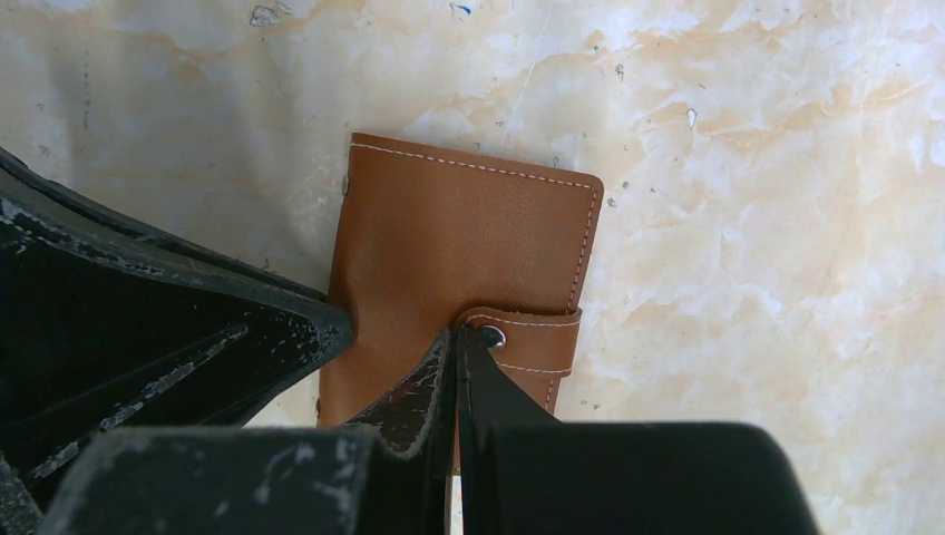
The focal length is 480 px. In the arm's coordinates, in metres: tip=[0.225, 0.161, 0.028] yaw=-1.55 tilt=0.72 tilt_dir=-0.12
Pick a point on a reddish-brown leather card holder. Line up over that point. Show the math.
Reddish-brown leather card holder: at (467, 227)
Where the gripper would land: (454, 322)
Gap right in the image ≈ 0.003 m
Gap up in the image ≈ 0.034 m
Image right, in the arm's axes = (cos(yaw), sin(yaw)) = (cos(-1.55), sin(-1.55)) = (0.021, -1.000)
Image up, in the arm's axes = (-sin(yaw), cos(yaw)) = (1.000, 0.021)
Move = gap right * image right + gap up * image up = 0.003 * (0.021, -1.000) + 0.034 * (1.000, 0.021) = (0.034, -0.002) m
New position = tip + move = (0.225, 0.161) + (0.034, -0.002) = (0.259, 0.159) m
Distance to move = sqrt(0.034^2 + (-0.002)^2) = 0.034 m
Lined up before the move (within 0.02 m)? 0.034 >= 0.02, so no
